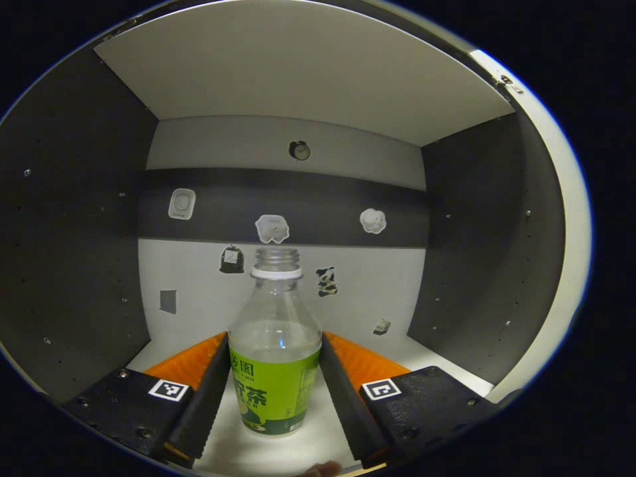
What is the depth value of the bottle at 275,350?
It's roughly 10.1 centimetres from the lens.

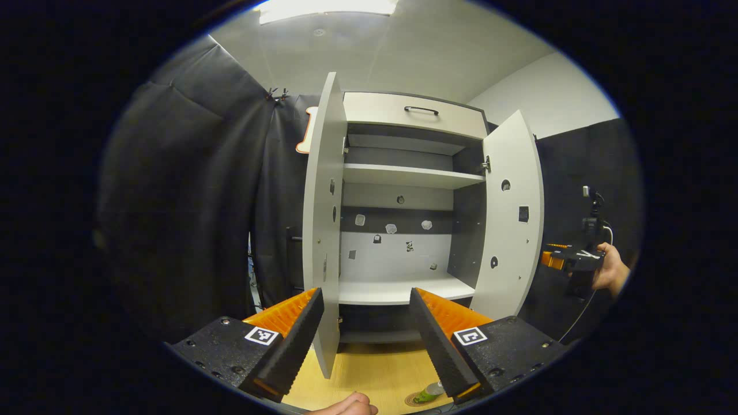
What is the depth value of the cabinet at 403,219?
It's roughly 74.6 centimetres from the lens.

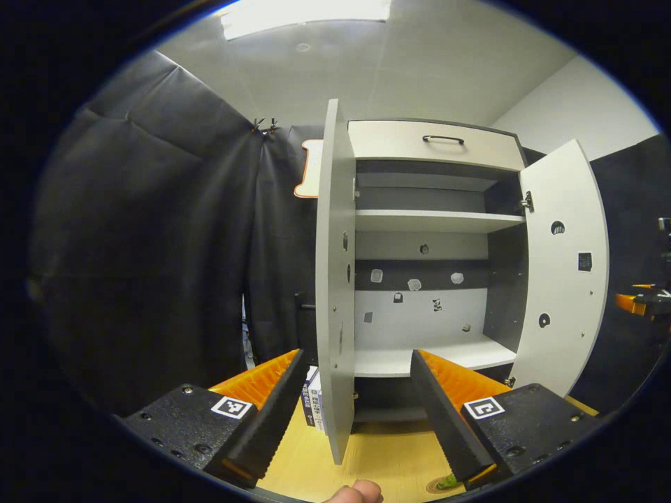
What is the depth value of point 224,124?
It's roughly 60.3 centimetres from the lens.

